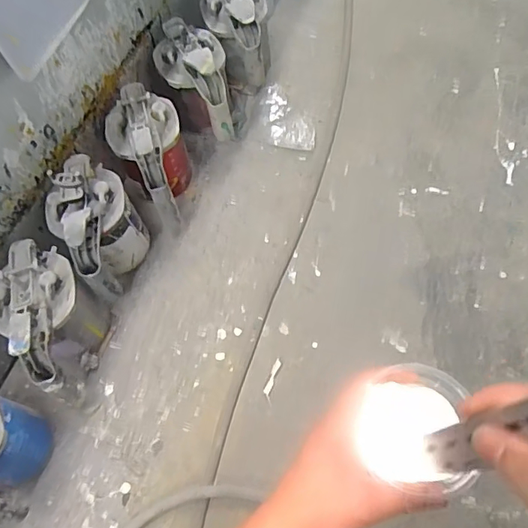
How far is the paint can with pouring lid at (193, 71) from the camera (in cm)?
82.0
